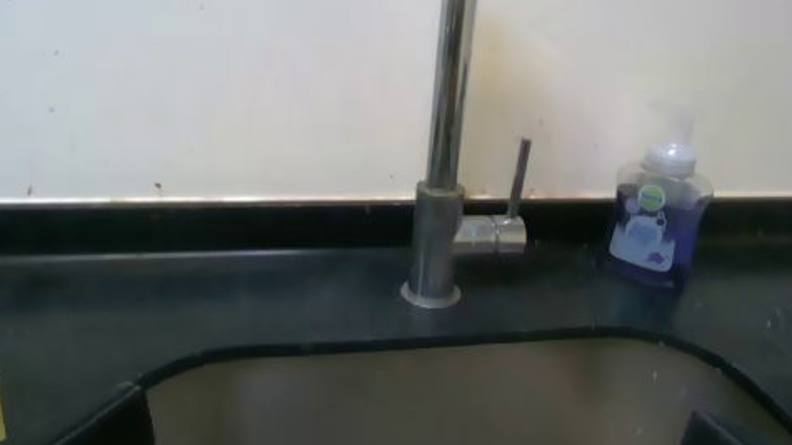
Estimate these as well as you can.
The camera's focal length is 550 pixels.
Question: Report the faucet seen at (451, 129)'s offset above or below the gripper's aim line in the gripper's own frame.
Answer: 4.7 centimetres down

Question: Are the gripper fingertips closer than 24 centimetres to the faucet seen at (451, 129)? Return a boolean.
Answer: false

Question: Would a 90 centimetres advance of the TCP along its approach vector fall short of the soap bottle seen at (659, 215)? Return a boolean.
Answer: false

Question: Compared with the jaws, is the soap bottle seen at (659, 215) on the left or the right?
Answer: right

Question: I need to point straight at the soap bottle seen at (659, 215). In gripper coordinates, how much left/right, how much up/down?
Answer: 20.6 centimetres to the right, then 13.7 centimetres down

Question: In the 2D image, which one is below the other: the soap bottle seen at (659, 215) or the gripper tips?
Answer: the gripper tips

